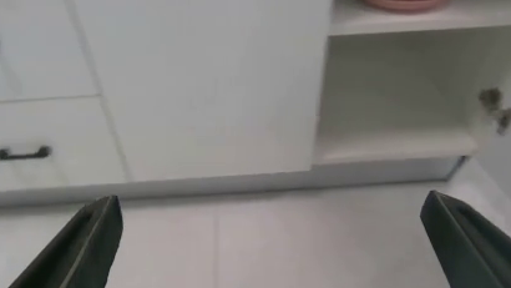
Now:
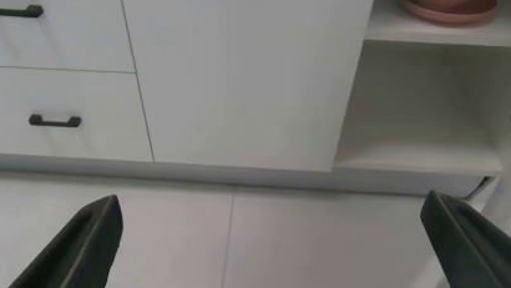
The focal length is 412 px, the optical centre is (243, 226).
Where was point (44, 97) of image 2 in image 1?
[7, 131]
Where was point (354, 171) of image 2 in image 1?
[333, 166]
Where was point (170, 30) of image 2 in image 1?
[131, 48]
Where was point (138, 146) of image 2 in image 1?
[113, 168]
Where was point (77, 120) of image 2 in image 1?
[47, 150]
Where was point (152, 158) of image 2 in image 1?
[129, 179]
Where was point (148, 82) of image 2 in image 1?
[115, 103]
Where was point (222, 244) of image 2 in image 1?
[211, 257]
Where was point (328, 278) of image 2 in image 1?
[321, 277]
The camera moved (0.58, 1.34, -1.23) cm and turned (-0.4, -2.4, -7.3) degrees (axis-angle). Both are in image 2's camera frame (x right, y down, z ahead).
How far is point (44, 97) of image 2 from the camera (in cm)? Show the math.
Match in image 1: (7, 131)
Lens distortion: small
Without the rotation = (7, 131) rotated by (0.4, 2.4, 7.3) degrees = (43, 103)
Shift in y = 103 - 97 = 6 px, too small to triangulate
Depth ≈ 77.8 cm
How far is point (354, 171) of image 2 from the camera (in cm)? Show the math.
Match in image 1: (333, 166)
Lens distortion: small
Without the rotation = (333, 166) rotated by (0.4, 2.4, 7.3) degrees = (359, 176)
Shift in x = 359 - 354 = 5 px, too small to triangulate
Depth ≈ 95.1 cm
